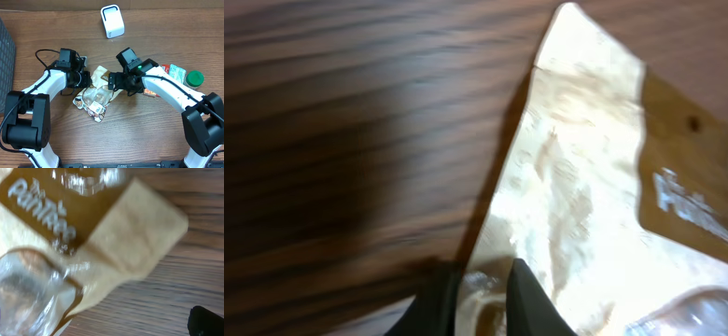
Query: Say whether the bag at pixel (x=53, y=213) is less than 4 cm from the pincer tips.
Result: no
